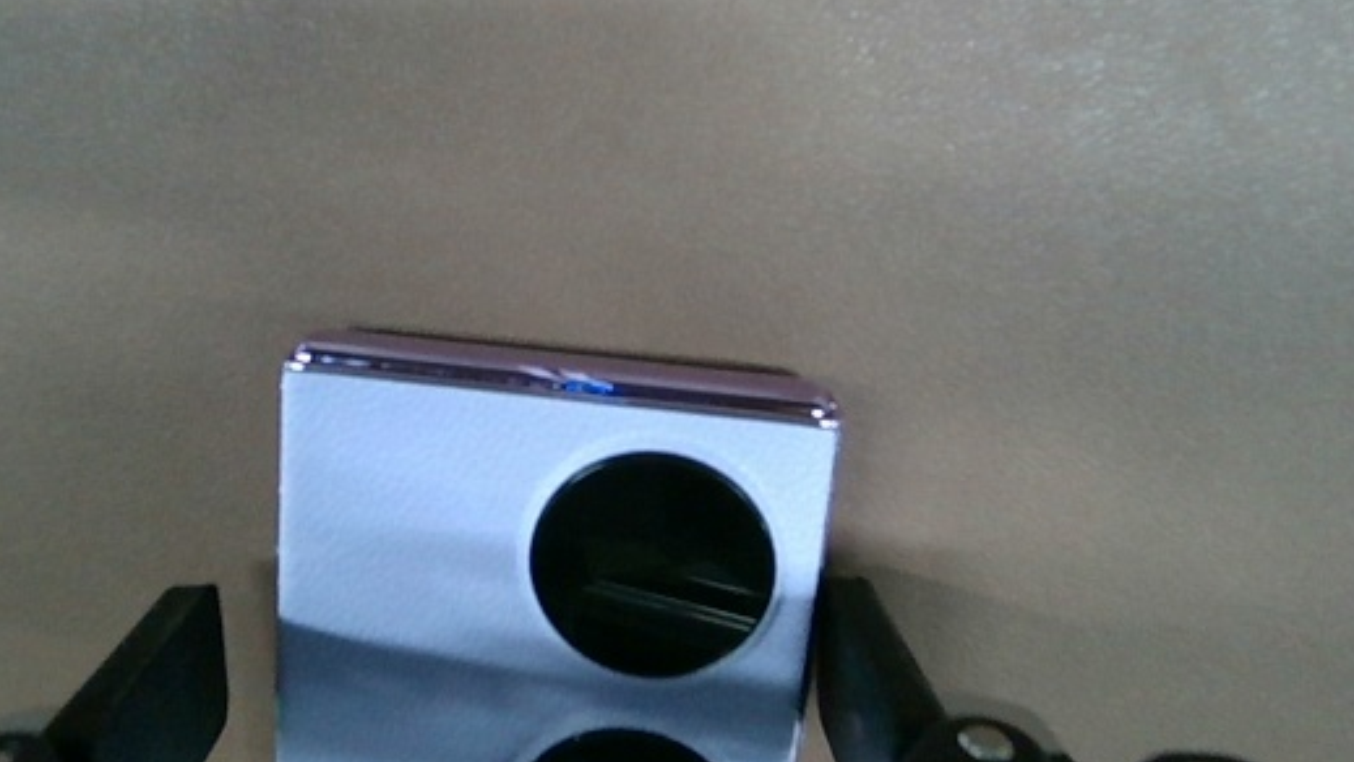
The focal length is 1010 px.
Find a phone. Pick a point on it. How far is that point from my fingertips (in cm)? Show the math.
Where the fingertips would meet: at (521, 601), depth ≈ 16.4 cm
Phone: at (549, 549), depth ≈ 12.9 cm
Forward = object depth − fingertip depth = 12.9 − 16.4 = -3.5 cm
Right of the fingertips ≈ 0.6 cm
Down from the fingertips ≈ -1.9 cm
Straight-line distance = √(forward² + right² + down²) = √((-3.5)² + 0.6² + (-1.9)²) = 4.0 cm
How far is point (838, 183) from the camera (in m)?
0.135
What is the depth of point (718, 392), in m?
0.131
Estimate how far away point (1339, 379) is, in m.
0.134
